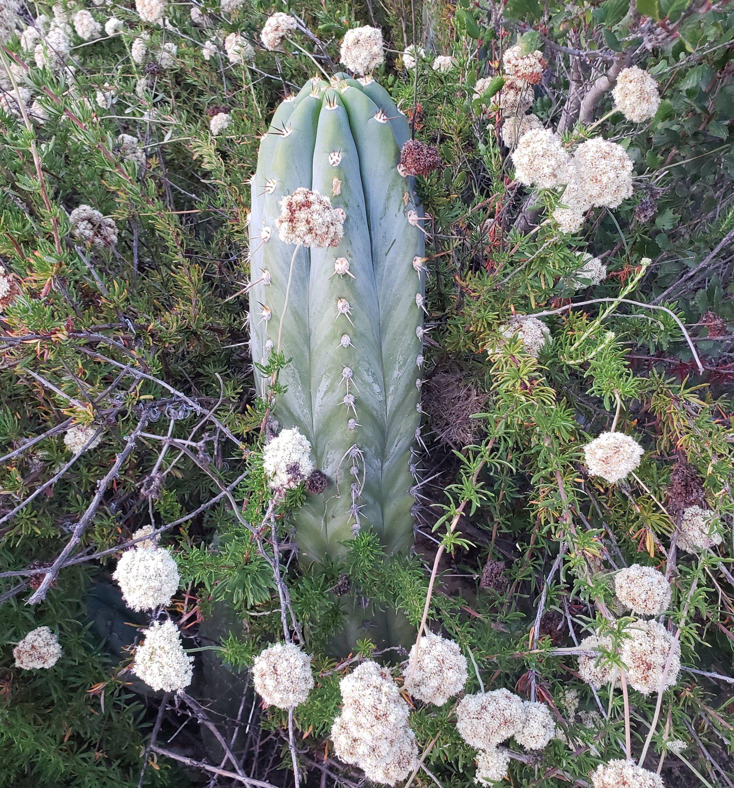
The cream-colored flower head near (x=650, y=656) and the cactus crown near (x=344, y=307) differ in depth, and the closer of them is the cream-colored flower head.
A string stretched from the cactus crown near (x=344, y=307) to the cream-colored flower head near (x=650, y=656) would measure 266 millimetres.
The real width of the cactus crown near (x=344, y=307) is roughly 112 millimetres.
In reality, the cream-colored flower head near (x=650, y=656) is 39 millimetres wide.
